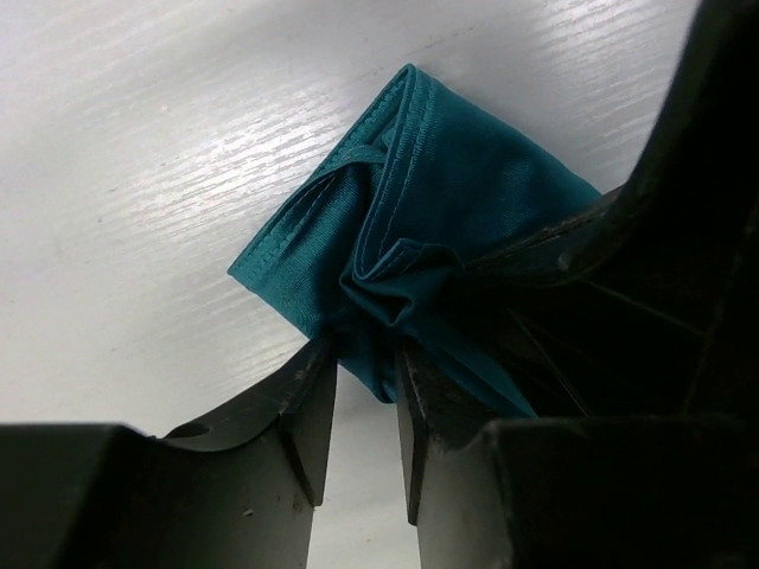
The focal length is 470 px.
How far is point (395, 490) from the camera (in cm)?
18.1
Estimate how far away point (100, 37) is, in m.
0.132
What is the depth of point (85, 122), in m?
0.139
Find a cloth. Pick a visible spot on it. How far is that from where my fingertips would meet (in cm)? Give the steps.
Where the fingertips would meet: at (364, 341), depth ~ 14.9 cm
Cloth: at (431, 184), depth ~ 12.6 cm
Ahead = object depth - fingertip depth = 12.6 - 14.9 = -2.3 cm
Right of the fingertips ~ 1.9 cm
Down from the fingertips ~ -4.5 cm
Straight-line distance = sqrt(ahead**2 + right**2 + down**2) = sqrt((-2.3)**2 + 1.9**2 + (-4.5)**2) = 5.4 cm
